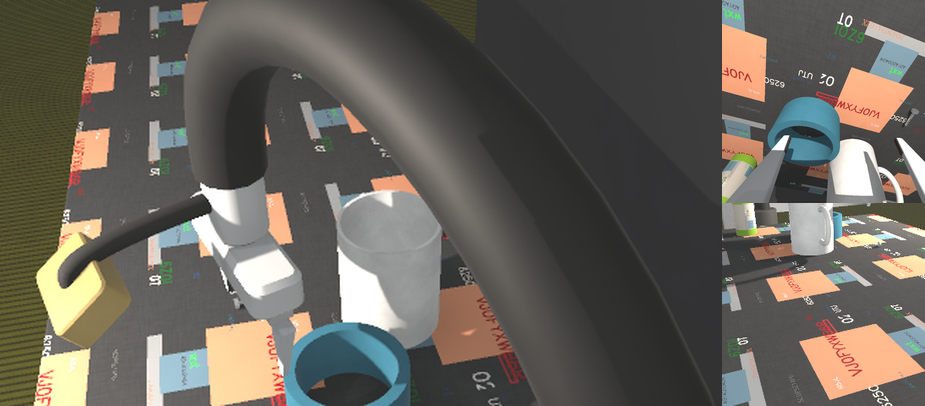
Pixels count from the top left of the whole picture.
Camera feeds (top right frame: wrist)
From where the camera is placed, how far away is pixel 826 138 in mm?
219

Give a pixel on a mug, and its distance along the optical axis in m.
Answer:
(857, 175), 0.177 m

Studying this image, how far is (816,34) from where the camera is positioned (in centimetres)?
14.1

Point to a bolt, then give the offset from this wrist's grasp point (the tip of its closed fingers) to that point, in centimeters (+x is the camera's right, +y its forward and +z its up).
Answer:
(913,113), offset (10.7, 5.3, 1.8)

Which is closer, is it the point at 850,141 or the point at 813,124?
the point at 813,124

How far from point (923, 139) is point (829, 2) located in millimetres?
244

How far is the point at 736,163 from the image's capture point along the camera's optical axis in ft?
0.87

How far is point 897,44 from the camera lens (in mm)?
137

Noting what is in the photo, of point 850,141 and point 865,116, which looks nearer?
point 865,116

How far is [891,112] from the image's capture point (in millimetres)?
188

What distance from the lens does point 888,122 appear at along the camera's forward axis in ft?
0.65

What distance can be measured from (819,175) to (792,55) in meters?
0.28

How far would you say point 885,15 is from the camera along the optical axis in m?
0.12

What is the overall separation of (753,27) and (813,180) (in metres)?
0.33

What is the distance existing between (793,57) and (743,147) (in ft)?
0.72

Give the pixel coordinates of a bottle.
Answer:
[730,179]

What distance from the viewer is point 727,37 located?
153 mm

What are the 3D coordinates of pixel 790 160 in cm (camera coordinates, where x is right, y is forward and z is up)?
(-4.7, 19.6, -8.6)

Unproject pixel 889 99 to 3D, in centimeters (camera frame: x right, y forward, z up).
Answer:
(9.1, 17.6, 0.3)
